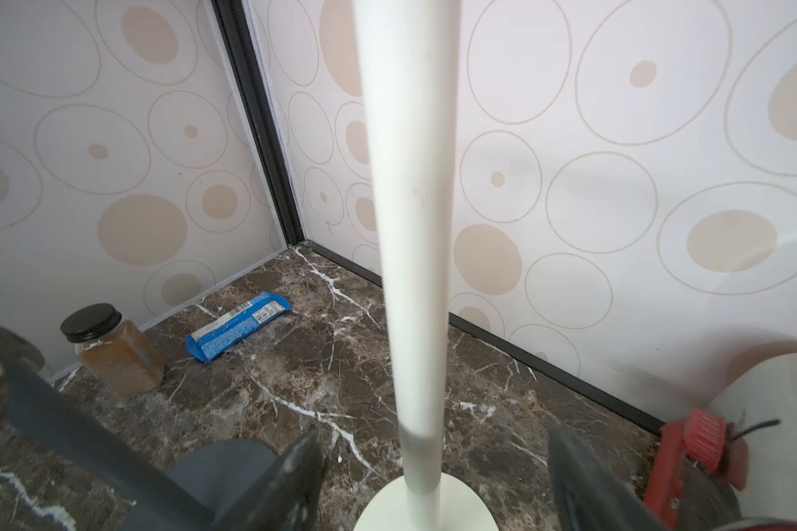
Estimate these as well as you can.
the spice jar left or right of hand: left
the blue packet forward distance from tips along the gripper's pointing direction: 301 mm
TCP to the spice jar along tool axis: 194 mm
